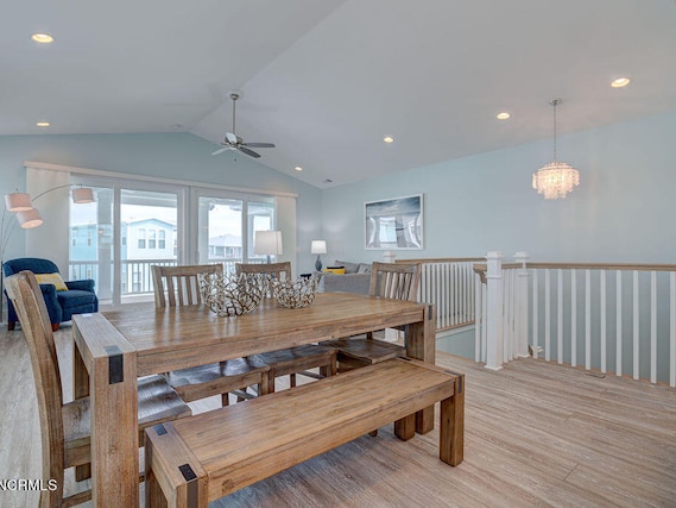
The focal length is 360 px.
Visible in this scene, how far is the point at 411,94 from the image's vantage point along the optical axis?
13.9 feet

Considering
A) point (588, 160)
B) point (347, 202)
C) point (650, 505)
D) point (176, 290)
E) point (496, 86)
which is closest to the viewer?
point (650, 505)

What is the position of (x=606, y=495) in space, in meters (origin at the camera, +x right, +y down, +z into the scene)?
(1.19, 1.07, 1.66)

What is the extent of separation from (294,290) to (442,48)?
109 inches

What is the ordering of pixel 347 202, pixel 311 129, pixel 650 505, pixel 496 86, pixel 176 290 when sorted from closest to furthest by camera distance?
pixel 650 505
pixel 176 290
pixel 496 86
pixel 311 129
pixel 347 202

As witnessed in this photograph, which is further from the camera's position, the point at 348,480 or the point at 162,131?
the point at 162,131

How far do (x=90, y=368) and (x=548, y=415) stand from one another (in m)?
2.62

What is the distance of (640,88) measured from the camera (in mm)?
3621

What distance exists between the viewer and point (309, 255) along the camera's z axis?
322 inches

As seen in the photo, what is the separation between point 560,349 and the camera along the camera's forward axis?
3.53m

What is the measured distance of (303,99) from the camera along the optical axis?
4717 mm

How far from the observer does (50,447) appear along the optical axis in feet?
4.05

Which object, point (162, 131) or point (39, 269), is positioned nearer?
point (39, 269)

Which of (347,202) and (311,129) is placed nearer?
(311,129)

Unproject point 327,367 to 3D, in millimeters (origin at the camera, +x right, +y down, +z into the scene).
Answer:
(-75, 747, 2403)

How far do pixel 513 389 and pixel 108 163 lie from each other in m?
6.35

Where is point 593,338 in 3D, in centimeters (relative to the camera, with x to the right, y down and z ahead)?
(305, 101, 447)

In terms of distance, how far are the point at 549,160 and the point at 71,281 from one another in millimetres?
6825

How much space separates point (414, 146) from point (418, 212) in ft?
3.90

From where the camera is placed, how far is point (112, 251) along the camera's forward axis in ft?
19.0

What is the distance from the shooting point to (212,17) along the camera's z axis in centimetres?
290

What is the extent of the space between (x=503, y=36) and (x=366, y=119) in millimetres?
2087

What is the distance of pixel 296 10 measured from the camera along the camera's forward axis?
307 centimetres
